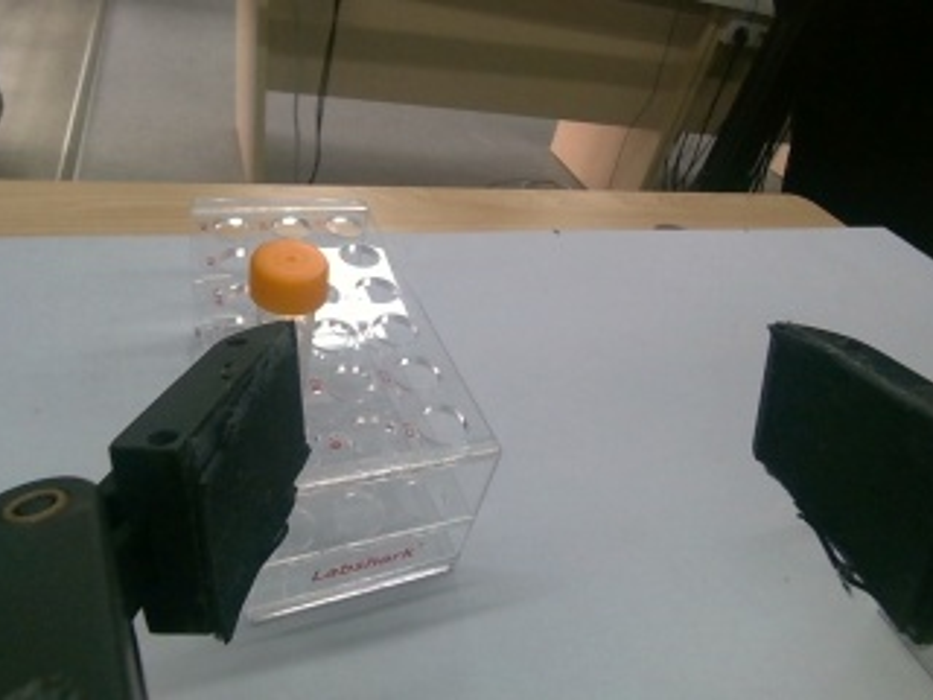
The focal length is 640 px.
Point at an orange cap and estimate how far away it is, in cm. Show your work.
Pixel: (287, 275)
Edges: (252, 277), (328, 277)
Size in the image = 328 − 252 = 76 px
True size ≈ 1.9 cm
Depth = focal length × true size ÷ size in the image = 640 × 1.9 ÷ 76 = 16.0 cm
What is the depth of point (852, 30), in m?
1.28
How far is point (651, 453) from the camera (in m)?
0.32
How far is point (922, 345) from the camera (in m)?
0.47
